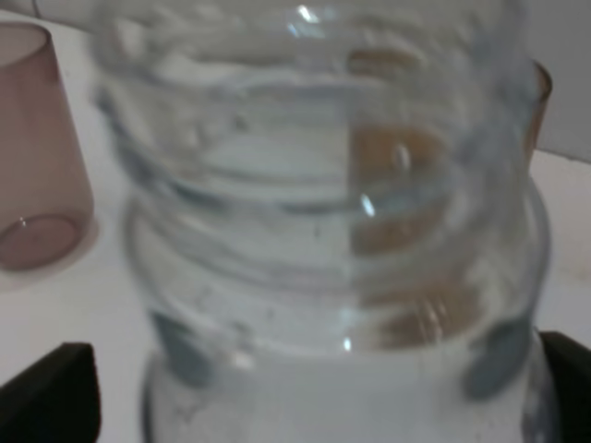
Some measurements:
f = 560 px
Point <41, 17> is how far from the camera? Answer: about 55.9 cm
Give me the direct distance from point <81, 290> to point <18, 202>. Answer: about 4.8 cm
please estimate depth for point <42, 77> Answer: about 23.1 cm
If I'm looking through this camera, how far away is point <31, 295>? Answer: about 26.1 cm
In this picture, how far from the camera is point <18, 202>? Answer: about 25.2 cm
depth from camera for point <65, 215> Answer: about 27.0 cm
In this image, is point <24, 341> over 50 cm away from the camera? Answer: no
